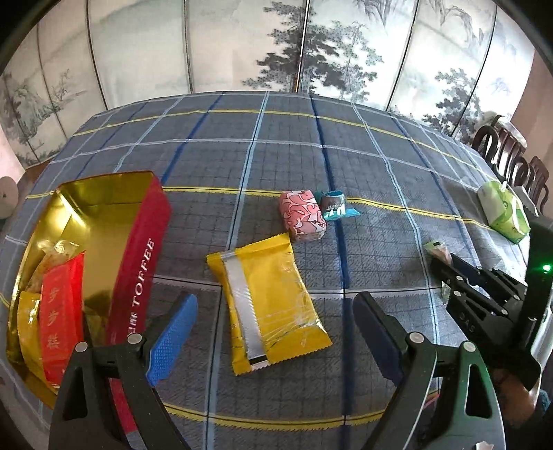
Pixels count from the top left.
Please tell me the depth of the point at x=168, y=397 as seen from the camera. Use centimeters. 11.1 centimeters.
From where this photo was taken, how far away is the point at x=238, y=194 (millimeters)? 226 millimeters.
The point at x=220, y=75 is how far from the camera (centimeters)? 72.7 centimeters.
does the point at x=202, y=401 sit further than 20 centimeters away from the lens No.
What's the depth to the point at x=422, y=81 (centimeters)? 65.6 centimeters.
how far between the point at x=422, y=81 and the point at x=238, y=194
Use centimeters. 114.6 centimeters.
